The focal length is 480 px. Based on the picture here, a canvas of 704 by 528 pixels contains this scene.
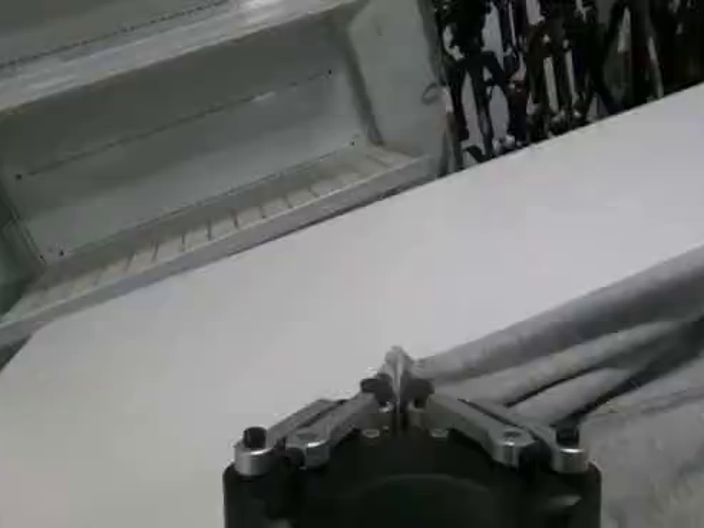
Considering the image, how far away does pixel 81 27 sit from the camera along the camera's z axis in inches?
43.08

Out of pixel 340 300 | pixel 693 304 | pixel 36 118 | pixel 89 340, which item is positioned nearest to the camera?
pixel 693 304

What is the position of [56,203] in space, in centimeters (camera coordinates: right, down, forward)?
(-70.9, -14.6, 115.4)

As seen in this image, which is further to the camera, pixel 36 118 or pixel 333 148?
pixel 333 148

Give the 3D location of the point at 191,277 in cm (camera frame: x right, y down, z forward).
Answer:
(-19.3, 1.7, 57.7)

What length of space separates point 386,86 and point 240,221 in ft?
1.826

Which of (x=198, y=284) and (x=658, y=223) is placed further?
(x=198, y=284)

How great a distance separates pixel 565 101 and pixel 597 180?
882mm

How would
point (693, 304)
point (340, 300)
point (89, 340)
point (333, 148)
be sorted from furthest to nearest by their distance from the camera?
1. point (333, 148)
2. point (89, 340)
3. point (340, 300)
4. point (693, 304)

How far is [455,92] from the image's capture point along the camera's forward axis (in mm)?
1198

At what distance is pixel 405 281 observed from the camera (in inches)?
16.19

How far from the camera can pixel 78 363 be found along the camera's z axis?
17.76 inches

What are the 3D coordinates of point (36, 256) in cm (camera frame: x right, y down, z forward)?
(-76.3, -1.8, 116.2)

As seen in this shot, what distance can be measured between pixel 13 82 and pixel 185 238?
0.384 meters

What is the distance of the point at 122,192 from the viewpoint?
1.191 metres

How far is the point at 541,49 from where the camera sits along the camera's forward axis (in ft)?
3.739

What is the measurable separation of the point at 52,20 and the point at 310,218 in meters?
0.746

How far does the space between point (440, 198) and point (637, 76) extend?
111.6 centimetres

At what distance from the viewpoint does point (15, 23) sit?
105.8cm

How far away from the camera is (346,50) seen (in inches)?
48.63

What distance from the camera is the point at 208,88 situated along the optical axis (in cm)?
118.2

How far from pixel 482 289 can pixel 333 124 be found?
1.027 m

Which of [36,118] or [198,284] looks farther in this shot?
[36,118]
